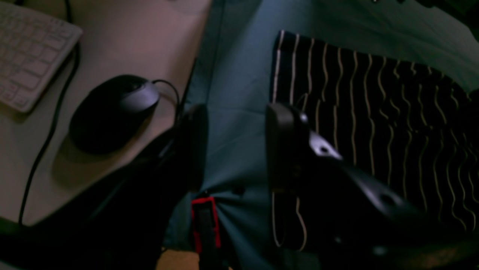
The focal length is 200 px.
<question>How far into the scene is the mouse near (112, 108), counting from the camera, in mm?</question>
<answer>218 millimeters</answer>
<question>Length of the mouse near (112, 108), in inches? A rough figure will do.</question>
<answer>4 inches</answer>
